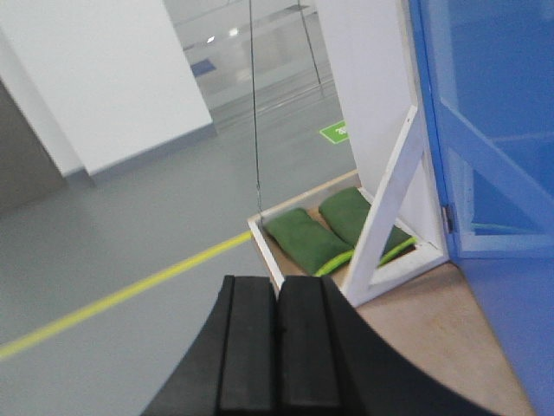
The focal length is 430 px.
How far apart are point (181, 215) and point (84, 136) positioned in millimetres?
1221

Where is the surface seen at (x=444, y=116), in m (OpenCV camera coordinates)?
(0.406, -0.184, 1.041)

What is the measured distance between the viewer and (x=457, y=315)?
4.038 ft

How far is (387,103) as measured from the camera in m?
1.269

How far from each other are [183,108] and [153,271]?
1.525 meters

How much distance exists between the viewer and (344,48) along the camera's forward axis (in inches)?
54.19

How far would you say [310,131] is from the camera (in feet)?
9.160

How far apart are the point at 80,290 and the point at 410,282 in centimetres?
160.6

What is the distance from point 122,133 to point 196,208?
1139mm

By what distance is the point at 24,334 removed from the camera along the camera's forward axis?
2006mm

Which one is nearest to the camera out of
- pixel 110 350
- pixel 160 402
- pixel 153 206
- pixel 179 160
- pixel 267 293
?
pixel 160 402

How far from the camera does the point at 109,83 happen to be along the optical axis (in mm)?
3025

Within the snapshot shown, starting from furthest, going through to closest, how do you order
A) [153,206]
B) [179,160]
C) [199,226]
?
[179,160], [153,206], [199,226]

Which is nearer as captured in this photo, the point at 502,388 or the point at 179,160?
the point at 502,388

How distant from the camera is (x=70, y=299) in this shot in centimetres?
211.0

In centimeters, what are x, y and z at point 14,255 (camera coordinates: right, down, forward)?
(-169.0, 40.5, 278.9)

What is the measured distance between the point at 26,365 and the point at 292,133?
6.282ft

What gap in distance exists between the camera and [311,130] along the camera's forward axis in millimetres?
2800

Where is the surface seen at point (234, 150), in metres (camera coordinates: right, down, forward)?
(-0.292, -0.293, 2.962)

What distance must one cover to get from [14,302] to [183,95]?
1.716 metres

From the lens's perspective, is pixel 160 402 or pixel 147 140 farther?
pixel 147 140

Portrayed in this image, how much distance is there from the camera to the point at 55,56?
2.888 meters

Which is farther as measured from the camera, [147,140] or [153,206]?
[147,140]
